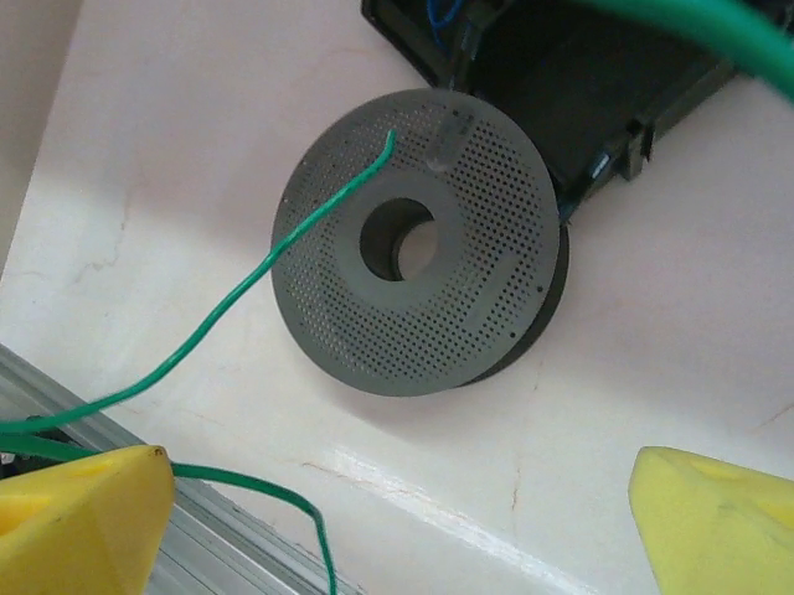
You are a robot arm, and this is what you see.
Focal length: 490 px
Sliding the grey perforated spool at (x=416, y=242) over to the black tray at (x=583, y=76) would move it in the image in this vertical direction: up.
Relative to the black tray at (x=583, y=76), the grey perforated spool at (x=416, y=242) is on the left in the image.
